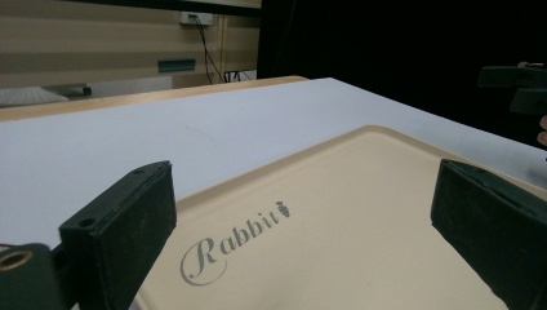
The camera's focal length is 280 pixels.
Prompt: Taking depth into account, what's the distance between the spot at <26, 231> and the spot at <511, 159>?
a) 55.8 centimeters
b) 32.7 centimeters
c) 95.1 centimeters
d) 19.2 centimeters
Response: a) 55.8 centimeters

Prompt: How far from the camera would you say the spot at <431, 142> is?
a) 27.7 centimeters
b) 18.4 centimeters
c) 62.9 centimeters
d) 41.7 centimeters
Response: d) 41.7 centimeters

Prompt: Order the spot at <164, 38> and the spot at <88, 137> by distance to the camera: which is closest?
a) the spot at <164, 38>
b) the spot at <88, 137>
Response: b) the spot at <88, 137>

Prompt: From this vantage point, how far off is the spot at <26, 231>?
a) 18.2 centimeters
b) 10.3 centimeters
Response: a) 18.2 centimeters

Prompt: 60 centimeters — is the spot at <63, 138> closer than that to the camera?
a) Yes
b) No
Response: a) Yes

Prompt: Does the spot at <511, 159> or the spot at <327, 195> sit farther from the camera?
a) the spot at <511, 159>
b) the spot at <327, 195>
Response: a) the spot at <511, 159>

Prompt: Checking: how far is the spot at <88, 137> from the spot at <431, 142>?
a) 44.9 centimeters
b) 30.2 centimeters
Response: a) 44.9 centimeters

